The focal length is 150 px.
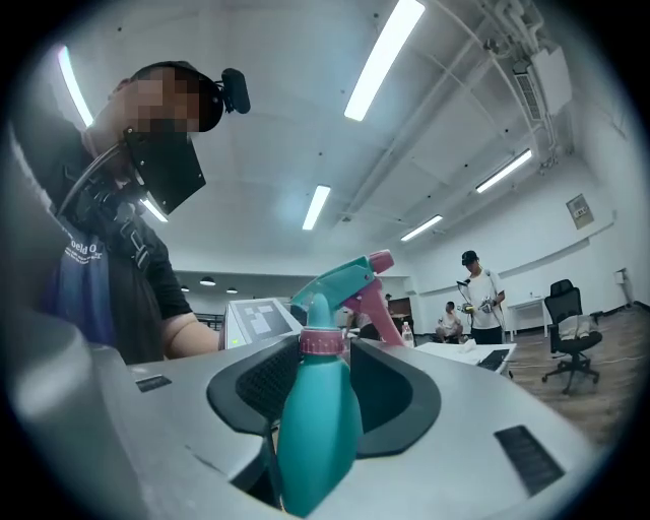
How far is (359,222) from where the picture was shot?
4.428 metres

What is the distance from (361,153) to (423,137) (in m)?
1.107

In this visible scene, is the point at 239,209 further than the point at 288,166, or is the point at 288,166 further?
the point at 239,209

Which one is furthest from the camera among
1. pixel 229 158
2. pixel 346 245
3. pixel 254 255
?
pixel 346 245

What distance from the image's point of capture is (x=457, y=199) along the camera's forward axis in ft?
9.724

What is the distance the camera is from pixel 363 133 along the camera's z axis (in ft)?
6.812

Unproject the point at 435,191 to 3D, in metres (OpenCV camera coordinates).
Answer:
(2.672, -1.628, 3.026)

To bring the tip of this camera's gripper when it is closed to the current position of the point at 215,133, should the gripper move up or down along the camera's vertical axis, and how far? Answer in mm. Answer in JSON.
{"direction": "up", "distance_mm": 2290}

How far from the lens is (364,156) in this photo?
2.514 meters

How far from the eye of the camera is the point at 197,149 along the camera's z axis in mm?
2120

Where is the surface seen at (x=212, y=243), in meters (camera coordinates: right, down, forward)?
(-3.107, -0.452, 3.752)

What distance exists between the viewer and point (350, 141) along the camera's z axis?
224.4 centimetres

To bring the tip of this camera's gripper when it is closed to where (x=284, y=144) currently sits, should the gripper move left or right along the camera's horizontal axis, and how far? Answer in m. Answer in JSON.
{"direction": "left", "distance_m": 0.684}

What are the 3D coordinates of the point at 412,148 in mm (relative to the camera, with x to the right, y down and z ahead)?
(1435, -1780, 1947)

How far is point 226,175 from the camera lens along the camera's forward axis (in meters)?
2.825

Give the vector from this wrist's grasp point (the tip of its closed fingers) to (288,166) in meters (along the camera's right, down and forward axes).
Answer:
(-0.688, -1.926, 2.657)

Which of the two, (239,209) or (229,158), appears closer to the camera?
(229,158)

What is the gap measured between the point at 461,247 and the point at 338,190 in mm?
3900

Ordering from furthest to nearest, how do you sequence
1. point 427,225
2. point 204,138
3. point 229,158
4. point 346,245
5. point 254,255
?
point 346,245 > point 254,255 > point 427,225 > point 229,158 > point 204,138

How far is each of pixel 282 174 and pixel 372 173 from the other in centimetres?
183.1

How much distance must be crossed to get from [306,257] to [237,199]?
8.181ft

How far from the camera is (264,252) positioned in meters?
4.194

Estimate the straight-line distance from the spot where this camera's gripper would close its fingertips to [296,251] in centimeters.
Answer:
446.1

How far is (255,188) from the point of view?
129.03 inches

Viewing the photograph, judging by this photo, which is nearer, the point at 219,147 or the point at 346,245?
the point at 219,147

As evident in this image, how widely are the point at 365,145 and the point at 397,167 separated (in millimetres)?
687

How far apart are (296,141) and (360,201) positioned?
1.911m
